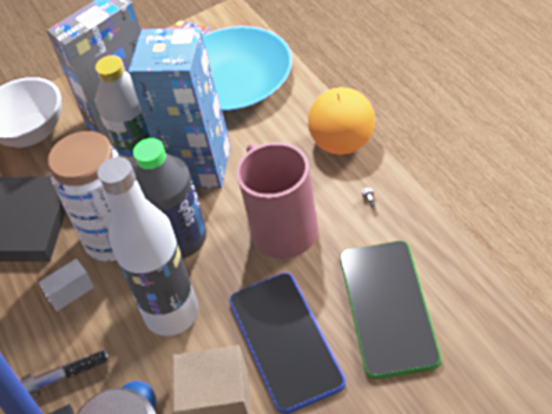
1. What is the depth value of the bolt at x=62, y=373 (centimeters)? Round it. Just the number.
91
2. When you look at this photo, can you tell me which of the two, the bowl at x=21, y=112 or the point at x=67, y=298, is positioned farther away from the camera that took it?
bowl at x=21, y=112
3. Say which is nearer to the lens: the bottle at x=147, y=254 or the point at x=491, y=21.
bottle at x=147, y=254
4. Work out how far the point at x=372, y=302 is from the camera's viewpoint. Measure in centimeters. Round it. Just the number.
93
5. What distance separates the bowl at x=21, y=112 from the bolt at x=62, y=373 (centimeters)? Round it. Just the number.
42
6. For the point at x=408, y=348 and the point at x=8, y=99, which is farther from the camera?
point at x=8, y=99
